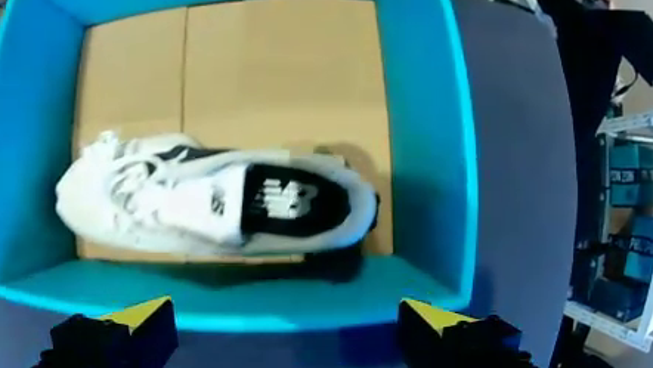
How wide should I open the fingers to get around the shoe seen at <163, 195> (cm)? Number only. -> 7.0
